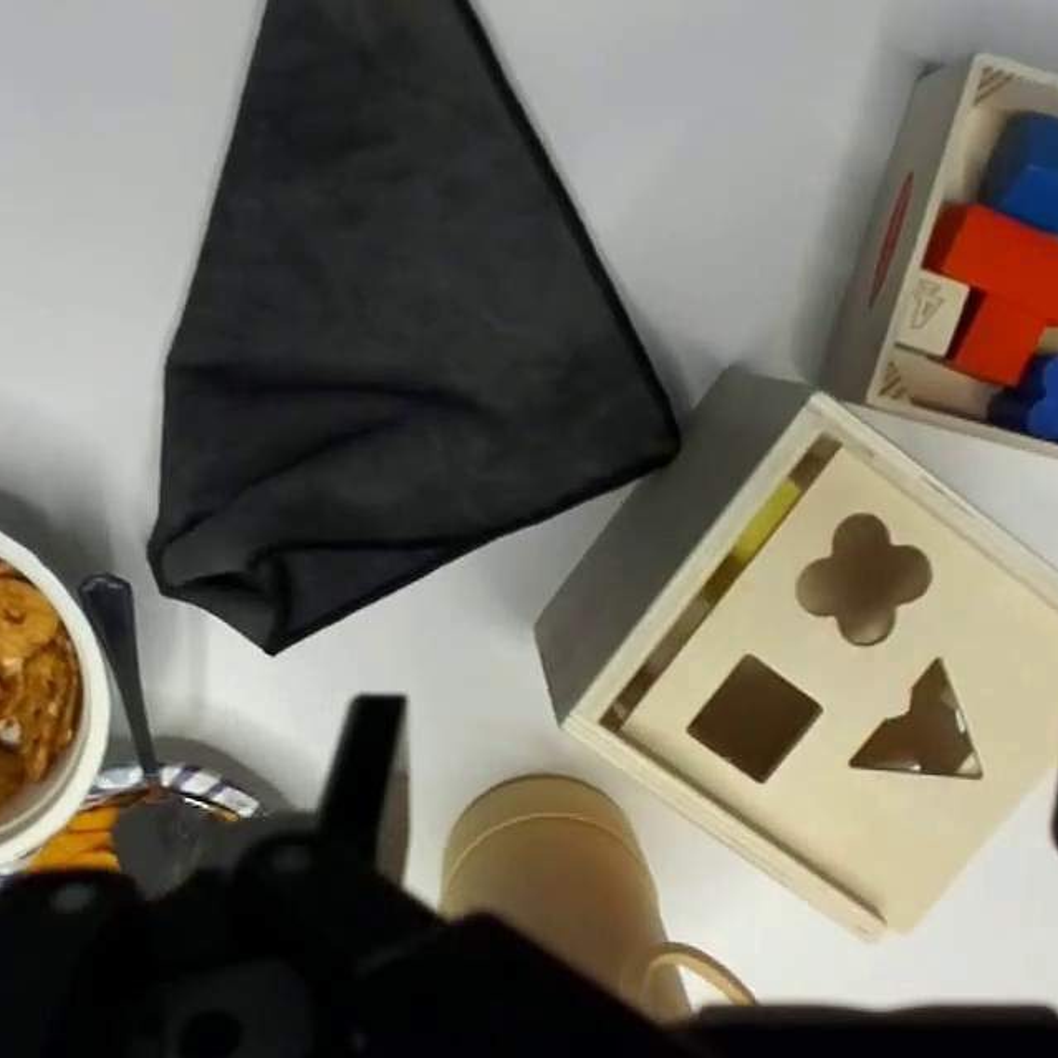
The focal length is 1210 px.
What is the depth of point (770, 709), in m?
0.426
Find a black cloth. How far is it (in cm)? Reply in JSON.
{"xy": [408, 330], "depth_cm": 50.4}
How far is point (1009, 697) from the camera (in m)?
0.416
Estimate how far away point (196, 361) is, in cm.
50.0
